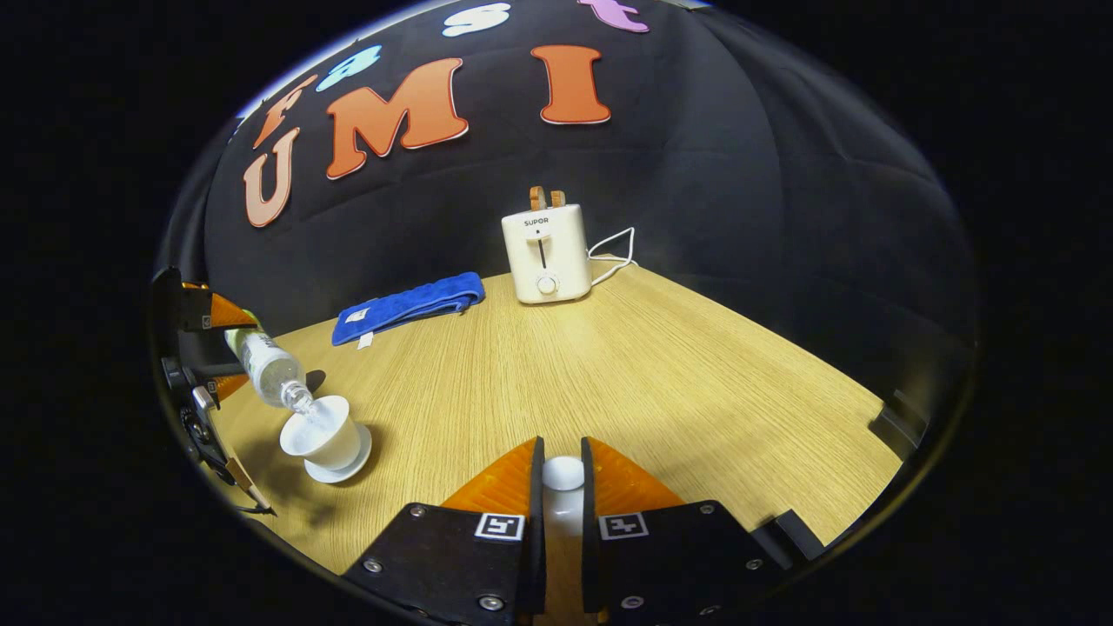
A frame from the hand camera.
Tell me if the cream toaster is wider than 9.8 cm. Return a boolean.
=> True
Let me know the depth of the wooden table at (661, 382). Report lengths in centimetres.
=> 22.9 cm.
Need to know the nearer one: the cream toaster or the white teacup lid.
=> The white teacup lid.
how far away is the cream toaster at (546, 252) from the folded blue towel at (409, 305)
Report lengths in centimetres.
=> 30.7 cm.
